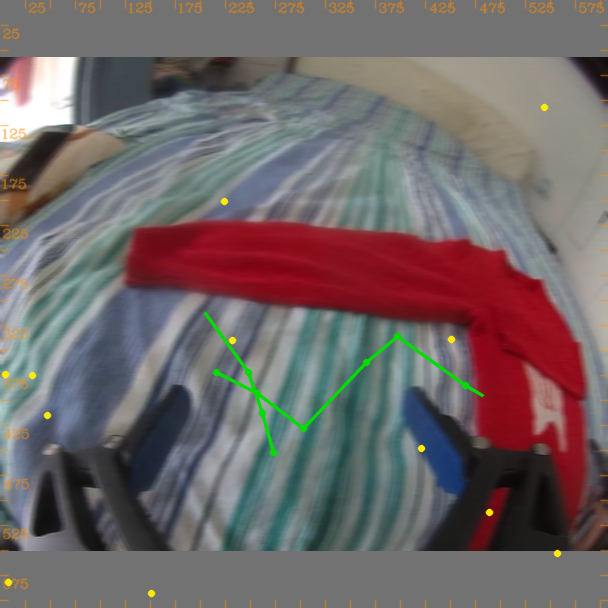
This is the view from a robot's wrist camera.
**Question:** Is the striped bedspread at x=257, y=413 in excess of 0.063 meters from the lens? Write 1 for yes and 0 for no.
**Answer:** 1

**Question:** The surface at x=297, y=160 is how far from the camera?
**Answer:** Close to 0.373 meters.

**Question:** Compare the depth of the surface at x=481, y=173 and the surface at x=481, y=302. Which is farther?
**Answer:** Probably the surface at x=481, y=173.

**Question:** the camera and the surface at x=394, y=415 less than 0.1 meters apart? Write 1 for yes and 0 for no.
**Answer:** 0

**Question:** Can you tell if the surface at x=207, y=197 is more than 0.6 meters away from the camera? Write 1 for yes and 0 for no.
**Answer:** 0

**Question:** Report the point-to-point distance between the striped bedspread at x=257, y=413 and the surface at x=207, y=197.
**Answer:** That's roughly 0.228 meters.

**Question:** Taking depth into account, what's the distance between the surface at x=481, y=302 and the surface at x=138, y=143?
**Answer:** About 0.589 meters apart.

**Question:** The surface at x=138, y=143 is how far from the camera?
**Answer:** Its depth is about 0.325 meters.

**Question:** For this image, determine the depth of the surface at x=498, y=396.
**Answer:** Estimated at 0.180 meters.

